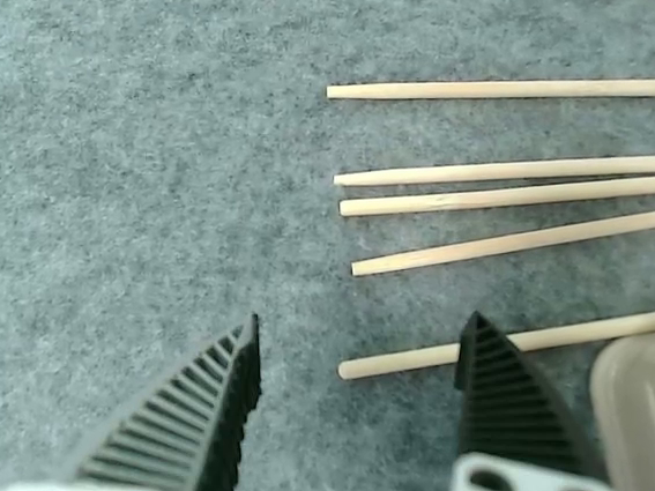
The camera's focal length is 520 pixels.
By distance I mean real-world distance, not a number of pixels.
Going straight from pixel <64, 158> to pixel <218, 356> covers 9.7 cm.
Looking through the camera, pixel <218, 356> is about 10.8 cm away.
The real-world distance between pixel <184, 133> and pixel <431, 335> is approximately 9.9 cm.
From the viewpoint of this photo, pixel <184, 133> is 16.6 cm away.
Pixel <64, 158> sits 16.4 cm from the camera.
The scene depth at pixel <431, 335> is 15.6 cm.
